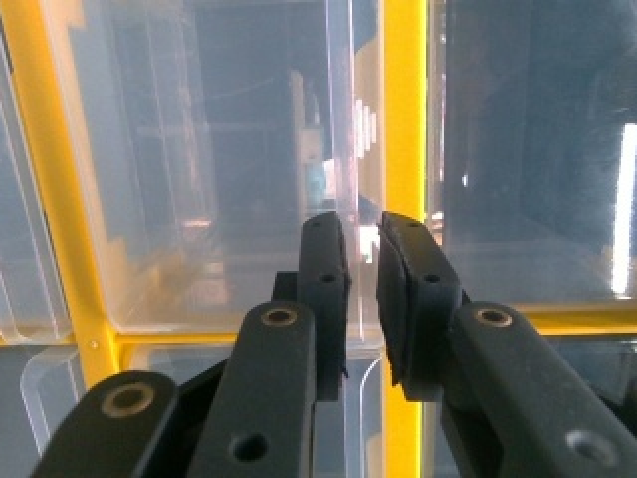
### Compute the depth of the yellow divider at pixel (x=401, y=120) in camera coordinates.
About 10 cm

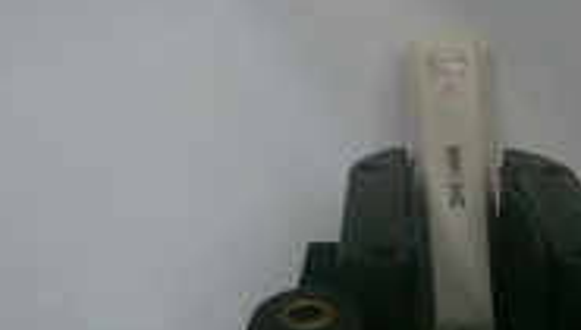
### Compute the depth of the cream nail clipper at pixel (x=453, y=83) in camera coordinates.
About 10 cm

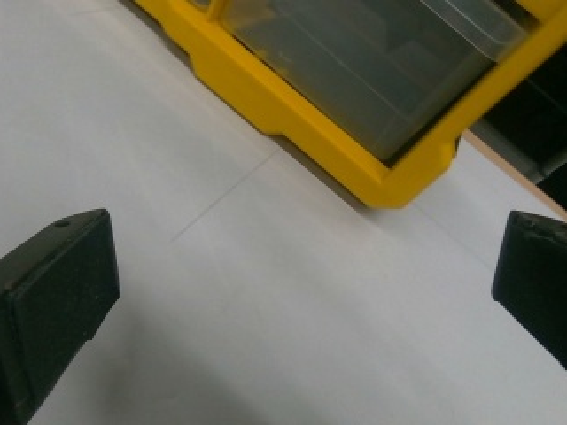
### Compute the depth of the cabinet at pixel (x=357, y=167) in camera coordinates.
About 19 cm

